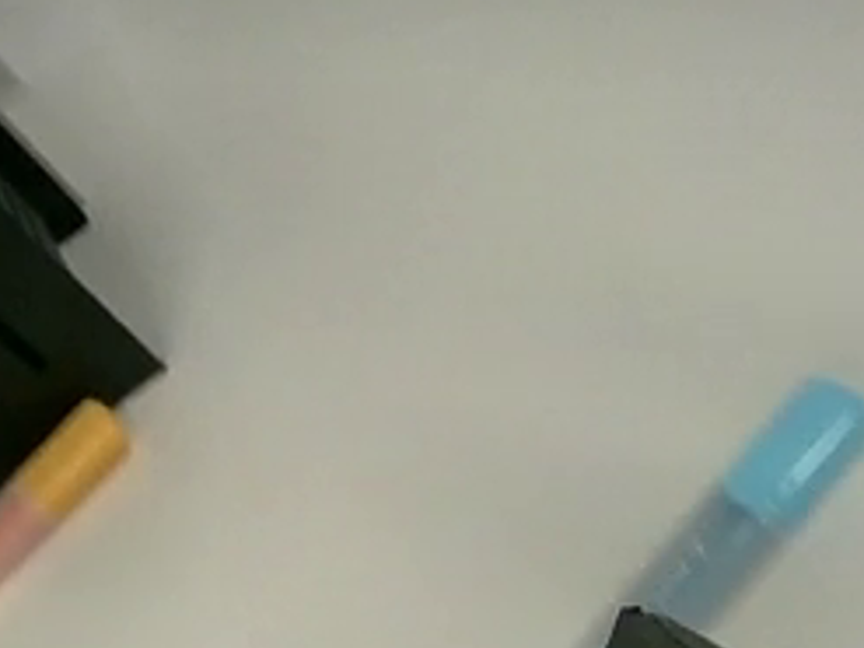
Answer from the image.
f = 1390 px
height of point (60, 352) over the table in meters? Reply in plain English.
Its height is 0.038 meters.
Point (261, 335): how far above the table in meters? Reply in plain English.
Its height is 0.000 meters.
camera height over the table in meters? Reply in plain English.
The camera is at 0.355 meters.
